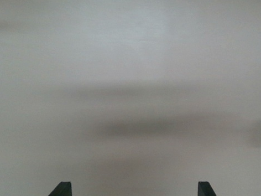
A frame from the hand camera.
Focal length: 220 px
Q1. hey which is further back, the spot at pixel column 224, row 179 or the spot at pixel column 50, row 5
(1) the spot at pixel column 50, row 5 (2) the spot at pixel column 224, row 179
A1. (2) the spot at pixel column 224, row 179

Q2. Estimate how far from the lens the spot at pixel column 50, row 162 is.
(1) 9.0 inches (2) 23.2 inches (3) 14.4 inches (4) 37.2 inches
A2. (2) 23.2 inches

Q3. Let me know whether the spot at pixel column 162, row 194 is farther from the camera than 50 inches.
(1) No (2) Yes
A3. (1) No

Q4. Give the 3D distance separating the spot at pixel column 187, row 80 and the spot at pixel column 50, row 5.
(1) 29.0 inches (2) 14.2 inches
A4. (2) 14.2 inches

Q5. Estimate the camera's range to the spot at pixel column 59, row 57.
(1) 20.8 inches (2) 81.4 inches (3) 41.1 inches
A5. (1) 20.8 inches

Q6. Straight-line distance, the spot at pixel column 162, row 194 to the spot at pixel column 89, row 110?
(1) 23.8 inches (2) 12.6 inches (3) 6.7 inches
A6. (2) 12.6 inches

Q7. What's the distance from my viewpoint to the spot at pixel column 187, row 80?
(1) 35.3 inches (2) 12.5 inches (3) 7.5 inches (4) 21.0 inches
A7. (4) 21.0 inches

